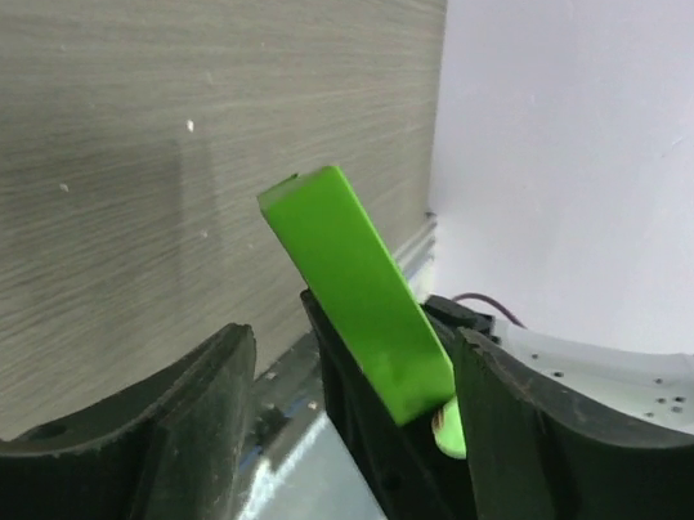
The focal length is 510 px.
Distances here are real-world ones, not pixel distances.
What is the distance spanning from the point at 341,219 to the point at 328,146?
0.960 feet

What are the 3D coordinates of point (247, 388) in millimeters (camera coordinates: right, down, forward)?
(-26, 33, 131)

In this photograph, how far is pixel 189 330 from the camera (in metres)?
0.301

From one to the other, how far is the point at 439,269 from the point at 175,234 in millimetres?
618

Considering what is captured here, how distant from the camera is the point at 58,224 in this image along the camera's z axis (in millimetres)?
211

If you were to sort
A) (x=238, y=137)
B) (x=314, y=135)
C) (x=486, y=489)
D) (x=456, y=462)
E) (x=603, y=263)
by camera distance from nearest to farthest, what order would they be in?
(x=486, y=489) → (x=456, y=462) → (x=238, y=137) → (x=314, y=135) → (x=603, y=263)

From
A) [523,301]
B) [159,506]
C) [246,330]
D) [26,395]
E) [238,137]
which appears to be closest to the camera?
[159,506]

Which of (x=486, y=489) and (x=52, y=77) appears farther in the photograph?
(x=52, y=77)

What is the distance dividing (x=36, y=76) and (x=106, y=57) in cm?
3.4

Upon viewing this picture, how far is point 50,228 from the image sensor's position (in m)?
0.208

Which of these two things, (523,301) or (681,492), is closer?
(681,492)

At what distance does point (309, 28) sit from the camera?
0.363m

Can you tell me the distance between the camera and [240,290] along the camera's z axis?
34.3 centimetres

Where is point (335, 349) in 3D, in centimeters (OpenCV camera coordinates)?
(-0.5, 3.6, 20.1)

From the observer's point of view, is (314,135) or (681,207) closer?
(314,135)

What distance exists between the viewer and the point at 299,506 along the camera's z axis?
1.691ft

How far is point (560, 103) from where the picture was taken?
2.243ft

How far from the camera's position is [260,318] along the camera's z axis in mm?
375

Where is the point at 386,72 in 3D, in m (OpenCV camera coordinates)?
(0.041, -0.190, 0.516)

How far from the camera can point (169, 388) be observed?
9.3 centimetres

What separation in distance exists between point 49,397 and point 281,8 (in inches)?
10.20

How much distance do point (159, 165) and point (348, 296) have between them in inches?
6.01
